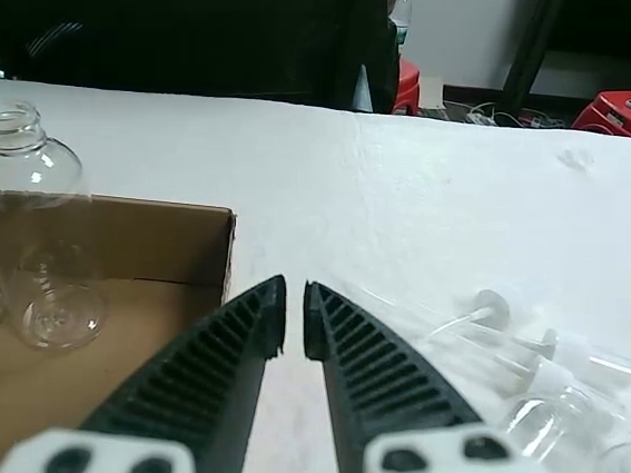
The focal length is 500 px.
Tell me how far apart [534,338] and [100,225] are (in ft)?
0.844

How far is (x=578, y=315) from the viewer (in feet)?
1.051

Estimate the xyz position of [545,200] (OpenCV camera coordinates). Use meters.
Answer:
(0.186, -0.029, 0.411)

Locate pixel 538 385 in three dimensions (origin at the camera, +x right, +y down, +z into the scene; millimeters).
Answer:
(120, 80, 278)

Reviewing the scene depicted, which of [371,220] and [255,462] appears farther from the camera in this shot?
[371,220]

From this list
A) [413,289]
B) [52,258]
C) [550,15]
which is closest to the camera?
[52,258]

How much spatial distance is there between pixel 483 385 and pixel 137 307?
0.199 metres

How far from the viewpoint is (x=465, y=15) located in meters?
1.656

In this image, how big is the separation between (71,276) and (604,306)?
31.5 centimetres

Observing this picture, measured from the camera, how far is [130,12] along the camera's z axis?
510mm

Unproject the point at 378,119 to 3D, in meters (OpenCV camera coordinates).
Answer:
(0.062, -0.115, 0.494)

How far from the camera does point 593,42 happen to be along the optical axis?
1652mm

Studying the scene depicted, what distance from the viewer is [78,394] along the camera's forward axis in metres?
0.255

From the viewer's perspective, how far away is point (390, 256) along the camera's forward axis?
13.73 inches

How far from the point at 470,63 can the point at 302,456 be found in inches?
69.93

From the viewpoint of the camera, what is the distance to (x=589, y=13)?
158.5 centimetres

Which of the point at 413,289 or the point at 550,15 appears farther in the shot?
the point at 550,15

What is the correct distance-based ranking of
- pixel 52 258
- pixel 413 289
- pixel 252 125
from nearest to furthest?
pixel 52 258 < pixel 413 289 < pixel 252 125

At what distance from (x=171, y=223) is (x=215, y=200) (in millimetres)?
108

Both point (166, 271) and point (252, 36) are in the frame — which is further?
point (252, 36)

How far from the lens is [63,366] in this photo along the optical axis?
266 mm

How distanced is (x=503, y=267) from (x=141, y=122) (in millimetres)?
331

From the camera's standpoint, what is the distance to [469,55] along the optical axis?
5.736 feet
